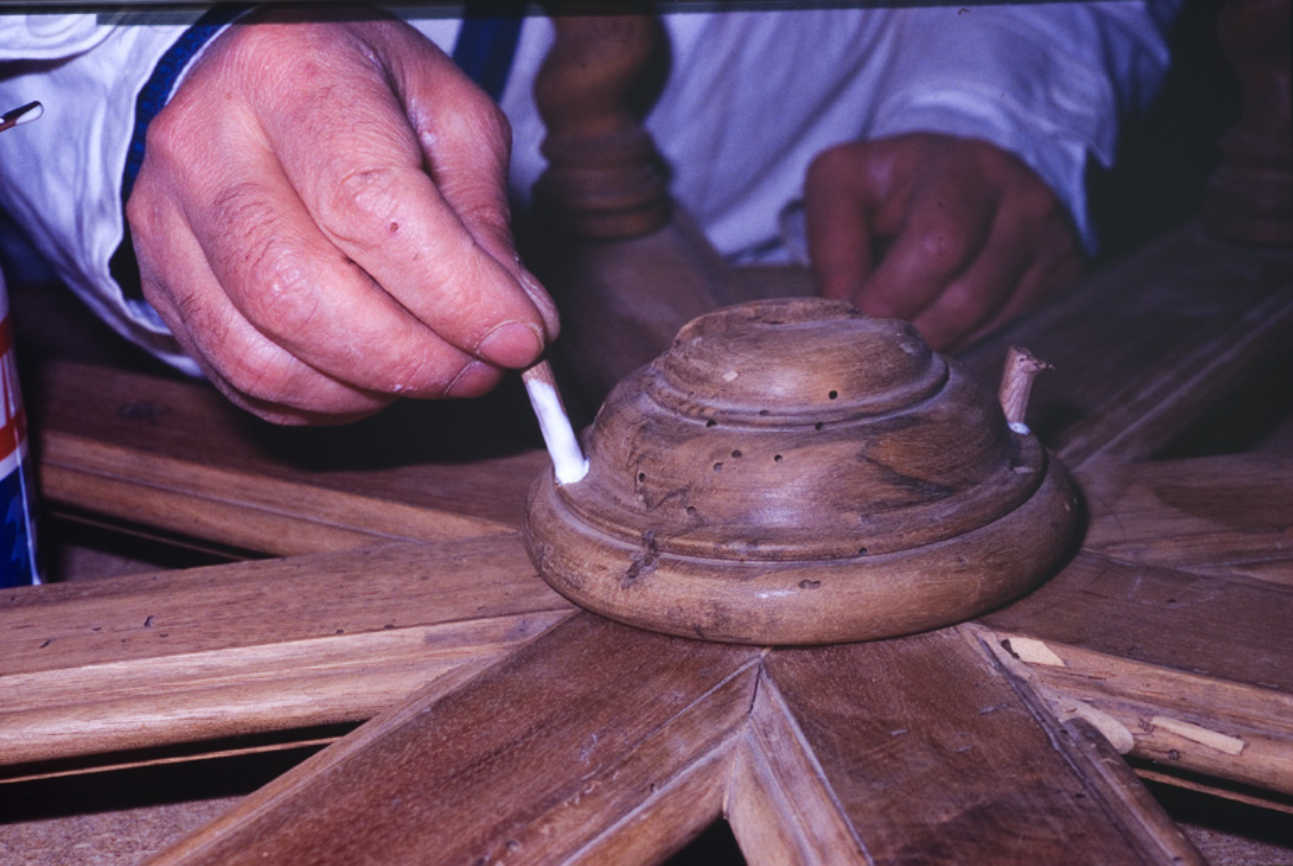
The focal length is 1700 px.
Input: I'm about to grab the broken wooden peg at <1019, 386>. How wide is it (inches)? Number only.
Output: 0.4
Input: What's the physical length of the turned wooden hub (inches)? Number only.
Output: 5.8
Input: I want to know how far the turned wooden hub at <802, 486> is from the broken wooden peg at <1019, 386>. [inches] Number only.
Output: 3.8
